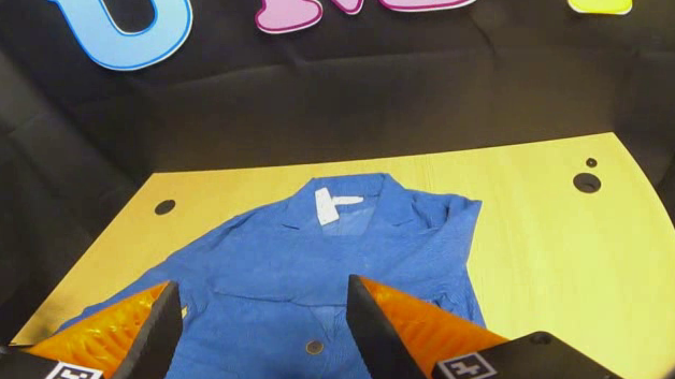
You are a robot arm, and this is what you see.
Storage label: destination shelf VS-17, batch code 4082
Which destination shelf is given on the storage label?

The destination shelf is VS-17.

what depth is the blue garment @ <275, 323> at
Answer in cm.

43.3cm

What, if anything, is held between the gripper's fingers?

Nothing appears to be held

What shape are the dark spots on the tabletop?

The dark spots are round.

Would you say the spot at pixel <398, 257> lies more than 20cm from where the camera is? Answer yes or no.

yes

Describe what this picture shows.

A blue long-sleeved garment lies spread on a light wooden table in front of a black cloth backdrop with colourful letters, with orange and black gripper fingers in the foreground.

Depth estimate for the spot at pixel <262, 111>, please. Answer in cm.

64.6cm

Guess how far the spot at pixel <31, 209> is from the lens. Answer in cm.

67.2cm

